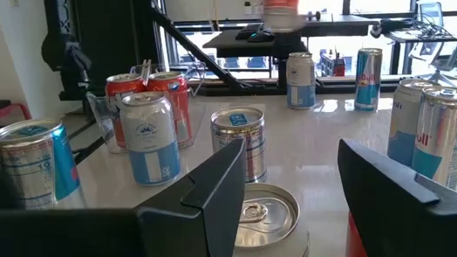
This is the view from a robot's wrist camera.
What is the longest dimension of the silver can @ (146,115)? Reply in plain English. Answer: It measures roughly 13cm.
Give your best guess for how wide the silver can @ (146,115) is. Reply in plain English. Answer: My estimate is 6cm.
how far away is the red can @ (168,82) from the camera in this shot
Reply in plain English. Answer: The red can @ (168,82) sits about 45cm away.
